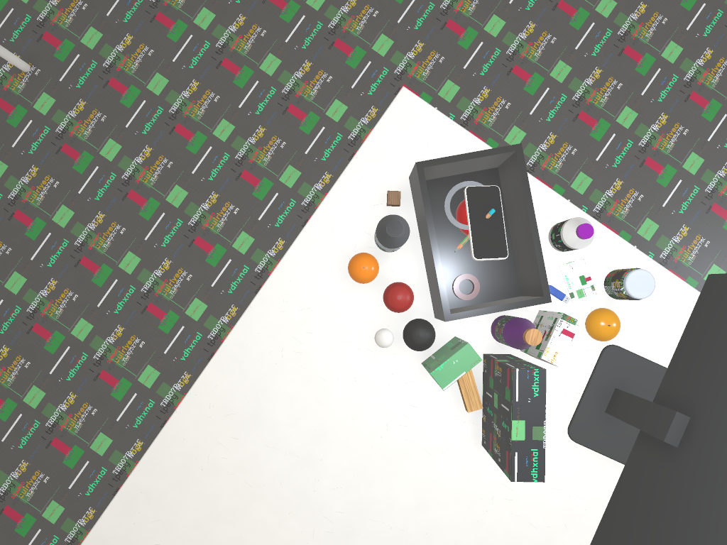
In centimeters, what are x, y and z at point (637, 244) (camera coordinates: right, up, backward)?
(87.3, 8.9, -214.3)

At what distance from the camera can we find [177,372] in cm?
212.1

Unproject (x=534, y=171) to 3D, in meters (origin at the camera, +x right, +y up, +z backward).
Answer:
(0.546, 0.322, -2.146)

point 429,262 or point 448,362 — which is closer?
point 448,362

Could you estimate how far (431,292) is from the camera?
1.384 metres

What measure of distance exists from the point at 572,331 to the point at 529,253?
167 millimetres

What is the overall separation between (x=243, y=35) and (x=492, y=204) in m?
1.239

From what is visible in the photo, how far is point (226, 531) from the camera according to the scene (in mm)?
1394

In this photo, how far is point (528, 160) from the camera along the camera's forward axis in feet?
7.044

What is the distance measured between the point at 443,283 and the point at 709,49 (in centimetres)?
152.2

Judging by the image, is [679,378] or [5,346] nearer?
[679,378]

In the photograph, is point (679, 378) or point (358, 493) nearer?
point (679, 378)

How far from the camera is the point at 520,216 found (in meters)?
1.301

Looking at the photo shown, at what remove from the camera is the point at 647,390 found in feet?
4.590

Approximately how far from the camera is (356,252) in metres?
1.412

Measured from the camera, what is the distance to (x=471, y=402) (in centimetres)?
137.3

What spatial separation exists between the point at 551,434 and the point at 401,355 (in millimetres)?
354
